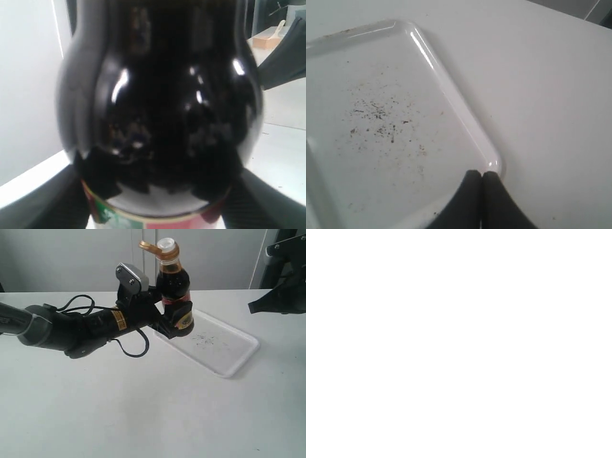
What forward advance puts the fingertips level with the tray at (443, 93)?
A. 13 centimetres
B. 24 centimetres
B. 24 centimetres
left or right of the jaws: the tray at (443, 93)
A. right
B. left
B. left
